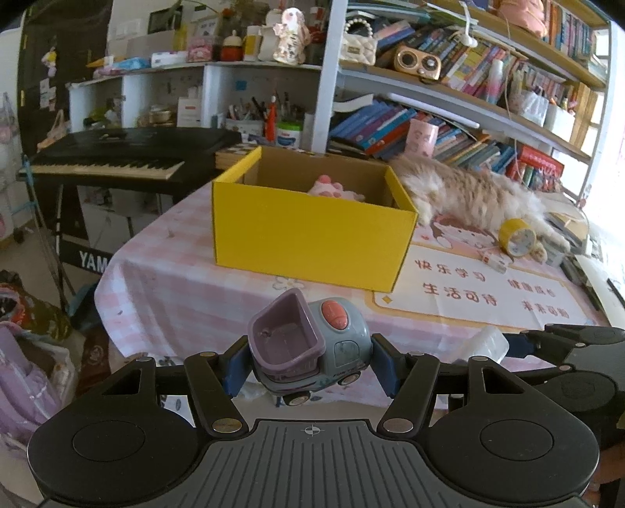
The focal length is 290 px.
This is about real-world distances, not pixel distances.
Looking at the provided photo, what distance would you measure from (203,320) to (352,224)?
0.238m

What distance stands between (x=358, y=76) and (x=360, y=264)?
0.704m

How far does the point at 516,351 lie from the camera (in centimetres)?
17.7

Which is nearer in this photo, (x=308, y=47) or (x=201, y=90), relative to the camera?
(x=308, y=47)

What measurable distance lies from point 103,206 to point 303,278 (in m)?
1.238

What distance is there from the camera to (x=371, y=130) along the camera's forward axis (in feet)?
2.651

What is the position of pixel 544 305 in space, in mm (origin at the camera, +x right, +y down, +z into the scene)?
(416, 65, 405)

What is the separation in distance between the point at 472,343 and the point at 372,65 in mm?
778

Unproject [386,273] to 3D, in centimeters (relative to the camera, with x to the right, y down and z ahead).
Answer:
(9.0, 0.5, 35.6)

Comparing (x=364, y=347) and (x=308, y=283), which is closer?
(x=364, y=347)

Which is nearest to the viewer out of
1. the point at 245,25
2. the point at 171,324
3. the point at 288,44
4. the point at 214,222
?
the point at 214,222

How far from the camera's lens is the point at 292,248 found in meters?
0.343

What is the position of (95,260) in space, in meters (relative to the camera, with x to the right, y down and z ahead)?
(-0.865, -0.035, 0.919)

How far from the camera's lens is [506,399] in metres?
0.061

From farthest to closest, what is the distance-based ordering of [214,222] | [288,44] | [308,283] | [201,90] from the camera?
[201,90] → [288,44] → [308,283] → [214,222]

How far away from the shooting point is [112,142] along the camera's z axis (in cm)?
75.3

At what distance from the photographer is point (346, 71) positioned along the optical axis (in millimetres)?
719

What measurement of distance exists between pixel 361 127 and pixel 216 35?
64.6 centimetres

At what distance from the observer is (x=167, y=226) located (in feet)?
1.428

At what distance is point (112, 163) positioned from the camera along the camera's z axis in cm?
65.2

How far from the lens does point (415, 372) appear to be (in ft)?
0.277

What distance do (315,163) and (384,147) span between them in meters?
0.447

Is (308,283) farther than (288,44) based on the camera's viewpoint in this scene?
No
